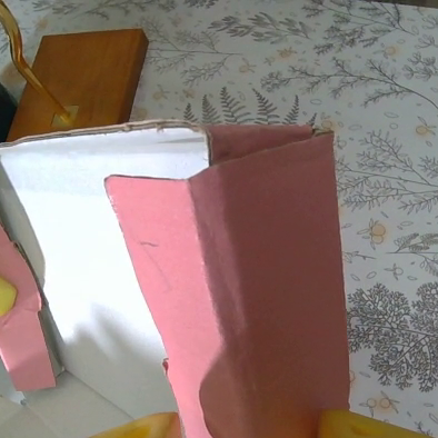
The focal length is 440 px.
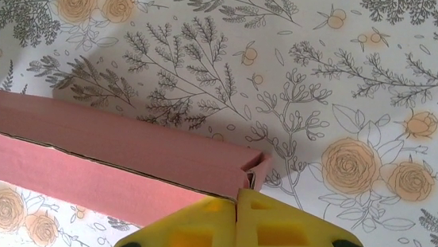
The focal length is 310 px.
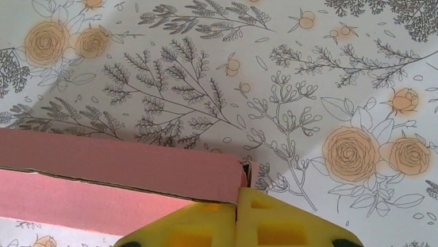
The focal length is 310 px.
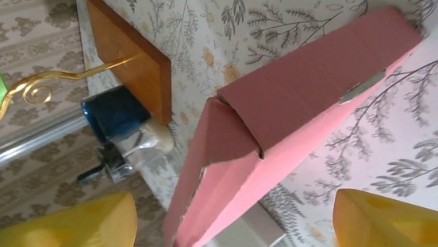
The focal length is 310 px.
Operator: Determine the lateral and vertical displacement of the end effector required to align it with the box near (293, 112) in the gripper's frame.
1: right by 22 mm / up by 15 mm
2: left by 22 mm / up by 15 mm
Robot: 1: right by 22 mm / up by 15 mm
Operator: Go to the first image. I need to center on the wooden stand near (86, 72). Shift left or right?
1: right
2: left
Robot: 2: left
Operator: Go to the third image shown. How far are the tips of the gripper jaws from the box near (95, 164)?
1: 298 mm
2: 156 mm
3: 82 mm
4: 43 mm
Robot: 4: 43 mm
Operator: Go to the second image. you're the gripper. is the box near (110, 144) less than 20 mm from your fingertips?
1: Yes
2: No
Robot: 2: No
